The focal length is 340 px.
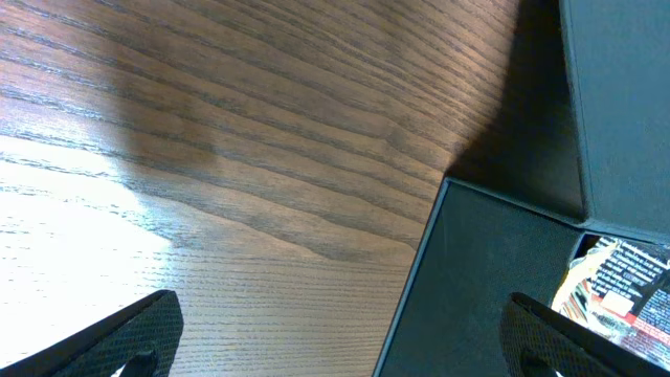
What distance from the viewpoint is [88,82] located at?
120 millimetres

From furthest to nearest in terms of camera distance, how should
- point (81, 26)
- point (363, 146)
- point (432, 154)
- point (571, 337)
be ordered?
point (432, 154) → point (363, 146) → point (81, 26) → point (571, 337)

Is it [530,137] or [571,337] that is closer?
[571,337]

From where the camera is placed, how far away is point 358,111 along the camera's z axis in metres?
0.17

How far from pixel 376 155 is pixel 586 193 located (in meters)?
0.10

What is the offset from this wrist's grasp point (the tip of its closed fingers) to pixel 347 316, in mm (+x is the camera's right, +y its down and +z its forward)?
(4, 44, 112)

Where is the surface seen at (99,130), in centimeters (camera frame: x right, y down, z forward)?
(-9.0, -2.2, 12.5)

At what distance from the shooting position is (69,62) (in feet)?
0.38

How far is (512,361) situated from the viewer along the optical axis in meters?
0.09

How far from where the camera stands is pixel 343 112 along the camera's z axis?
0.544 feet

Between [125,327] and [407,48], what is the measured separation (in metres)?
0.16

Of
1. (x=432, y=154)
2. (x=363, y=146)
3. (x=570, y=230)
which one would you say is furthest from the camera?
(x=432, y=154)

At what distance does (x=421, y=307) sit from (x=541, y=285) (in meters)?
0.08

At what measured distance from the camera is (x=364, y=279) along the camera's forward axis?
204 millimetres

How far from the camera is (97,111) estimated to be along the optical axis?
0.12 meters

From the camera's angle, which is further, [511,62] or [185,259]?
[511,62]

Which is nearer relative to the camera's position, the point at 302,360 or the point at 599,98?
the point at 599,98

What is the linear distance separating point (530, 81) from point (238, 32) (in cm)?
18.0

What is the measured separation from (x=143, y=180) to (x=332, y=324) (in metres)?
0.13

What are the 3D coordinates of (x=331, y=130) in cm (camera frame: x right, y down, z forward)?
(-0.5, -2.9, 16.6)

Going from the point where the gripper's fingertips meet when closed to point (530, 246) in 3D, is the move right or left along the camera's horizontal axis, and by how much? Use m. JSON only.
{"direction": "right", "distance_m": 0.086}

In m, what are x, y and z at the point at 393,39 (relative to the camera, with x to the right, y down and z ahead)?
(0.025, -0.074, 0.166)

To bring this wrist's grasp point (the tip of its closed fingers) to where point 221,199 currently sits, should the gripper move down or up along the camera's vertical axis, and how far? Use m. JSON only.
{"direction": "up", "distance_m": 0.029}

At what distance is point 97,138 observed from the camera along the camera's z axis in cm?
12.6

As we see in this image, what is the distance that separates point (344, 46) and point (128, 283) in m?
0.14

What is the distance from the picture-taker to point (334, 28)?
15.2cm

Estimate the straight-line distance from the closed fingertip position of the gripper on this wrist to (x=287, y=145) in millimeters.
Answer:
87
